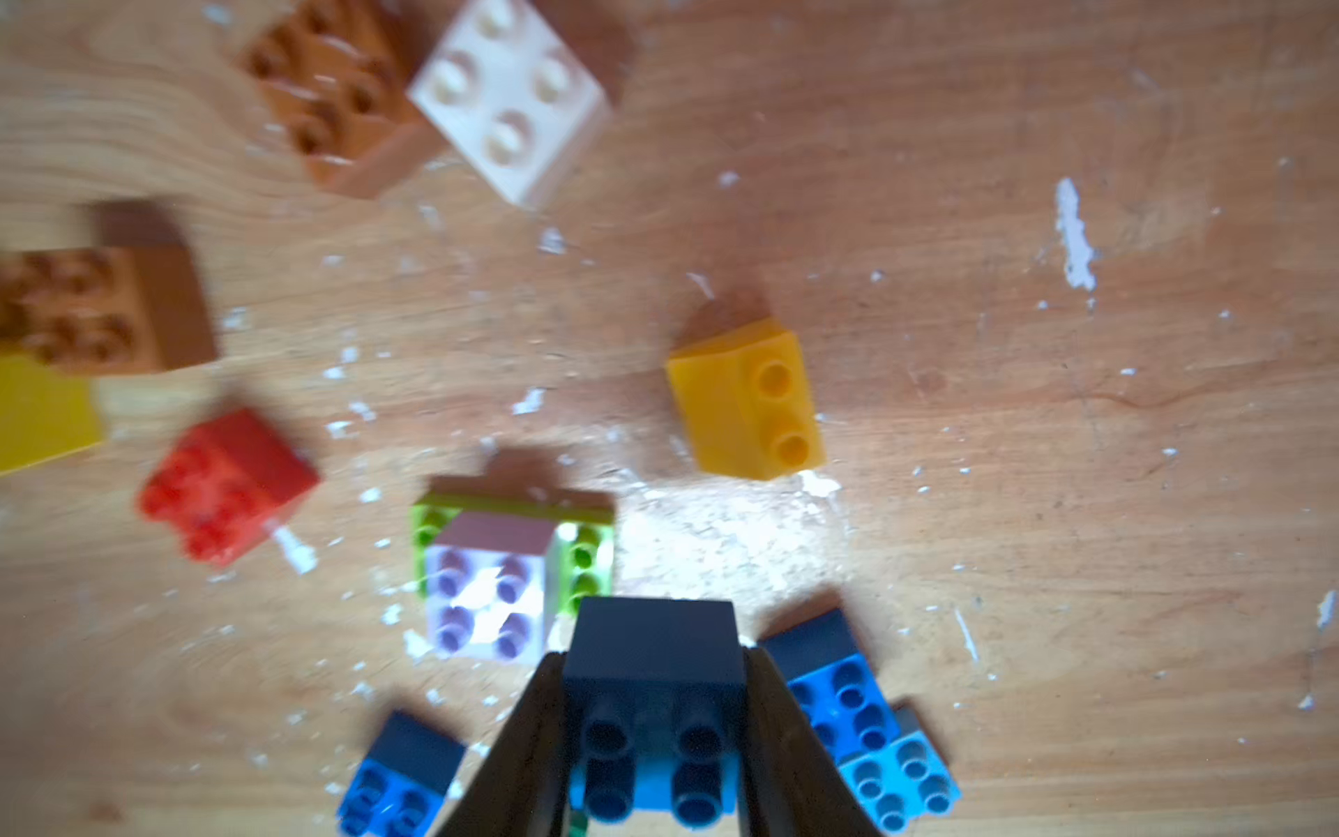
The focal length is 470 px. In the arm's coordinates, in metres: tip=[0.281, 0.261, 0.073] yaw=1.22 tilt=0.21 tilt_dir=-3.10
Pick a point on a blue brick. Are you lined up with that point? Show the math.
Blue brick: at (651, 644)
Going straight down, the gripper lands at: (657, 675)
Error right in the image ≈ 0.000 m
Error up in the image ≈ 0.016 m
Image right, in the arm's axes = (cos(yaw), sin(yaw)) = (cos(1.22), sin(1.22)) = (0.344, 0.939)
Image up, in the arm's axes = (-sin(yaw), cos(yaw)) = (-0.939, 0.344)
Move = error right × image right + error up × image up = 0.000 × (0.344, 0.939) + 0.016 × (-0.939, 0.344) = (-0.015, 0.006) m
New position = tip + move = (0.281, 0.261) + (-0.015, 0.006) = (0.266, 0.267) m
Distance to move = √((-0.015)² + 0.006²) = 0.016 m
Lined up (within 0.02 m)? 0.016 < 0.02, so yes
